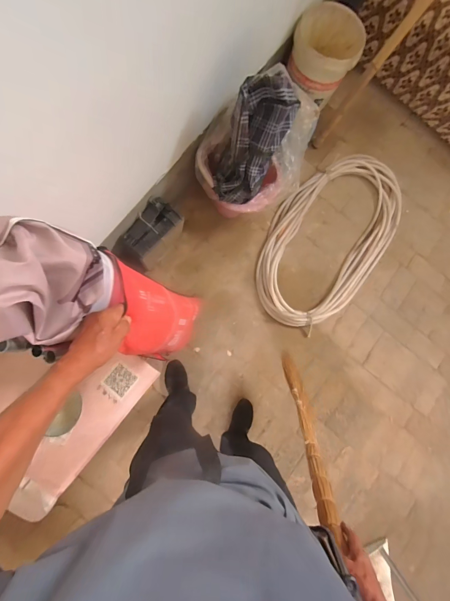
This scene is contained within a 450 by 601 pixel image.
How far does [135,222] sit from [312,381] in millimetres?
1140

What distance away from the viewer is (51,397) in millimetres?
378

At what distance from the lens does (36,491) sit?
983mm

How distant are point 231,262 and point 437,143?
4.455ft

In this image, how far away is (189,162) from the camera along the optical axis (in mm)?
1254

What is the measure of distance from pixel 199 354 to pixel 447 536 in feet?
5.23

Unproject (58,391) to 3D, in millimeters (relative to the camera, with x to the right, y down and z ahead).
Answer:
(-229, 124, 385)

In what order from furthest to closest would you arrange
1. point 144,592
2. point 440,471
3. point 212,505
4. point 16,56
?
point 440,471 > point 16,56 > point 212,505 > point 144,592

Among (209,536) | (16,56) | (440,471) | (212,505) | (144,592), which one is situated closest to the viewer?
(144,592)

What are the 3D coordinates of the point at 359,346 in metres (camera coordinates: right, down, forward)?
(0.716, 0.245, 1.489)

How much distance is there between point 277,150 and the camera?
129.3 cm

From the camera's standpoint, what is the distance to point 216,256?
141.9 centimetres

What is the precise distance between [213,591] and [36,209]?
1.03m

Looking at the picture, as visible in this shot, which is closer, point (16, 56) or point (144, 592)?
point (144, 592)

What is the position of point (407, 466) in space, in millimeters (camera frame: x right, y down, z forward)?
(942, 859, 1450)

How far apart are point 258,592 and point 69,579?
0.494 ft

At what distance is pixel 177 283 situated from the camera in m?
1.39

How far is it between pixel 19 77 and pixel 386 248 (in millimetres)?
1674

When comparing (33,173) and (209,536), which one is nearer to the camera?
(209,536)

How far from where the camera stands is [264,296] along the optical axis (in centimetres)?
141.7

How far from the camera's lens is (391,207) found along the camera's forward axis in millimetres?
1552

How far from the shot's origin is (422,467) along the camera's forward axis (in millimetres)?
1474

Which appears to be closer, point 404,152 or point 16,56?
point 16,56
